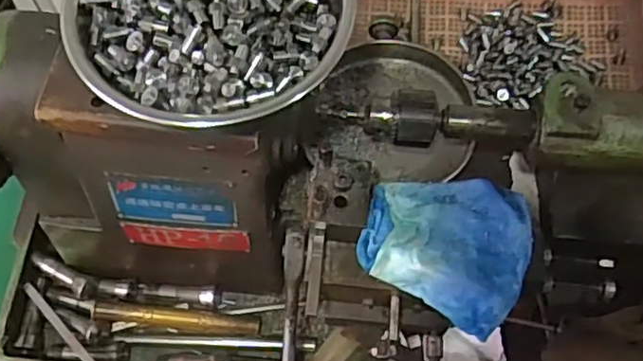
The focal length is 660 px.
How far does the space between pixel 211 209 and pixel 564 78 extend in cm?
28.1

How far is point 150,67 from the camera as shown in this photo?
377 millimetres

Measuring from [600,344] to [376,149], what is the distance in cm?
25.3

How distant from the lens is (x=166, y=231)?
0.554 m

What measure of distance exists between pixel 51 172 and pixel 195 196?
121 millimetres

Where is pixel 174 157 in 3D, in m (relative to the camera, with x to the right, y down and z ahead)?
(-0.107, -0.016, 0.469)

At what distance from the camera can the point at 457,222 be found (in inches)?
18.29

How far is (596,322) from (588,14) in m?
0.386

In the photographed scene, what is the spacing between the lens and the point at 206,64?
37.2cm

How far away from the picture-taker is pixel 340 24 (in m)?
0.396

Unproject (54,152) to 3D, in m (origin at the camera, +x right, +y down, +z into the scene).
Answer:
(-0.200, -0.021, 0.481)

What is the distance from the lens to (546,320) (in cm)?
65.0

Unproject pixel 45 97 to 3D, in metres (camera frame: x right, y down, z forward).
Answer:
(-0.184, -0.055, 0.430)

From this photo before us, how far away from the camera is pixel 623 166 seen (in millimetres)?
487

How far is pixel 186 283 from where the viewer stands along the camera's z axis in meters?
0.648

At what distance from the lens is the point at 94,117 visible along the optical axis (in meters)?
0.422
